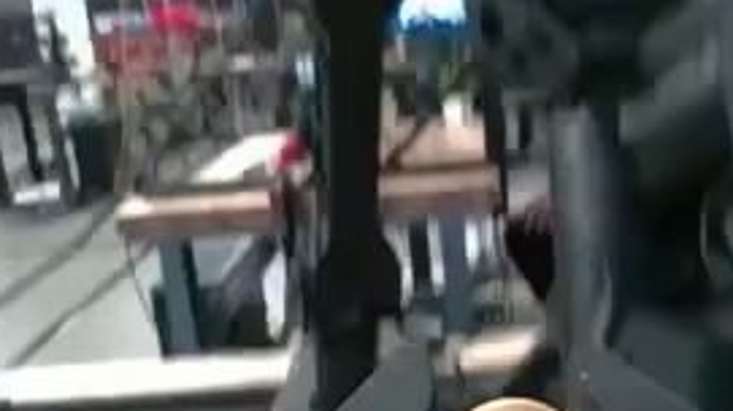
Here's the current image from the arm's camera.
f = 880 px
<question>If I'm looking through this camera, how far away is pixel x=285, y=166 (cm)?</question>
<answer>204.2 centimetres.</answer>
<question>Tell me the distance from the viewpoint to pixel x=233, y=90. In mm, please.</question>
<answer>5307 millimetres.</answer>
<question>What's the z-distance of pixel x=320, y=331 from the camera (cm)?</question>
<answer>69.3 centimetres.</answer>
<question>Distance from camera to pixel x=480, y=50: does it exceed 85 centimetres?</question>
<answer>No.</answer>
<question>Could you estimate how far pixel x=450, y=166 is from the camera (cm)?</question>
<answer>188.2 centimetres.</answer>
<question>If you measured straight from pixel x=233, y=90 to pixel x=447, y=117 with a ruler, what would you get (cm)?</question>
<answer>321.2 centimetres.</answer>
